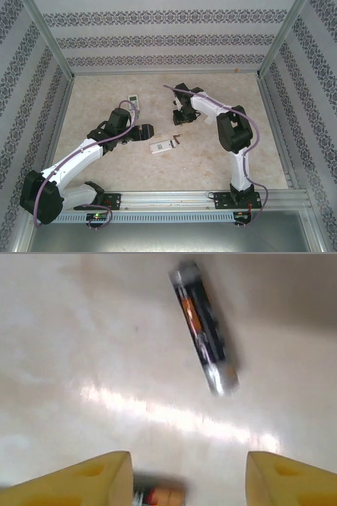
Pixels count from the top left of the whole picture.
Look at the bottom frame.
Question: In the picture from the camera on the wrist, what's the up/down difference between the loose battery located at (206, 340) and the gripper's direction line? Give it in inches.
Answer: Up by 0.6 inches

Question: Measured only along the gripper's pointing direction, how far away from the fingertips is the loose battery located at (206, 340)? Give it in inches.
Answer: Approx. 1.5 inches

